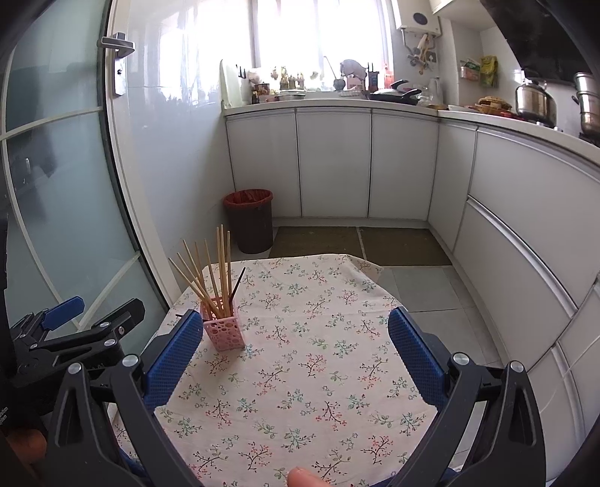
Which is the far one, pixel x=332, y=106 or pixel x=458, y=367?
A. pixel x=332, y=106
B. pixel x=458, y=367
-> A
At what distance from the camera does pixel x=438, y=221 appear?
A. 221.1 cm
B. 113.8 cm
-> B
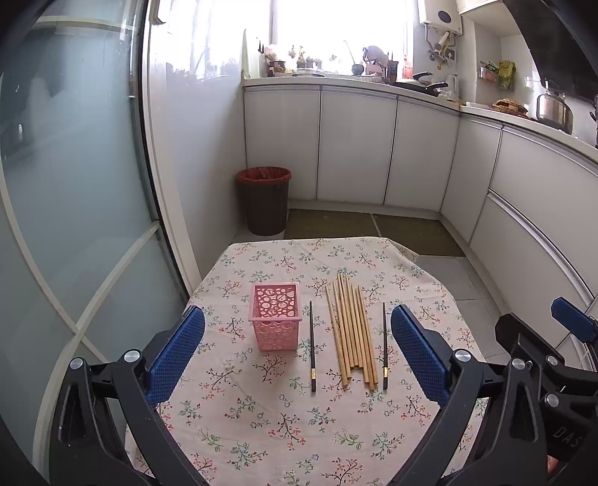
Which is the far one, pixel x=446, y=73 or pixel x=491, y=308?
A. pixel x=491, y=308
B. pixel x=446, y=73
-> B
At what distance from the camera does pixel x=440, y=216 appear?
A. 72.4 cm
B. 40.6 cm
C. 129.2 cm
D. 22.8 cm
-> C
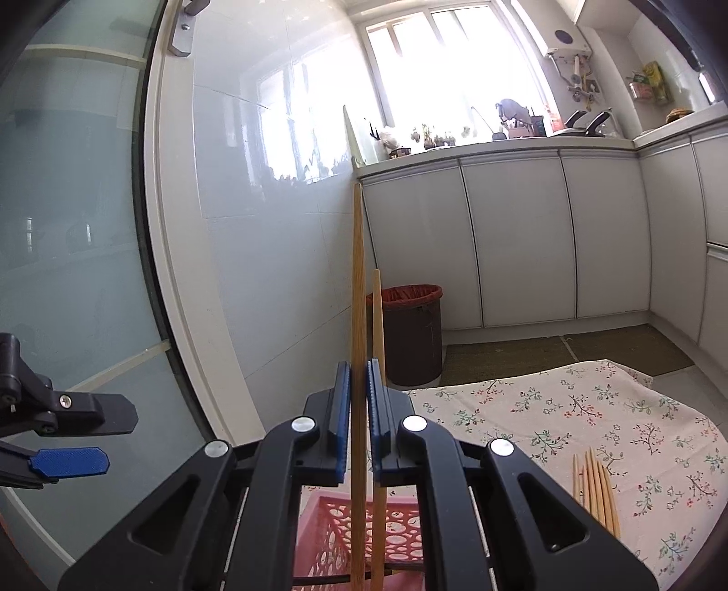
Which is the far one, pixel x=206, y=361 or pixel x=285, y=100?
A. pixel x=285, y=100
B. pixel x=206, y=361
-> A
At what distance from the camera does pixel x=505, y=356 appear?
A. 91.0 cm
B. 189.5 cm
C. 820.8 cm
D. 394.4 cm
-> A
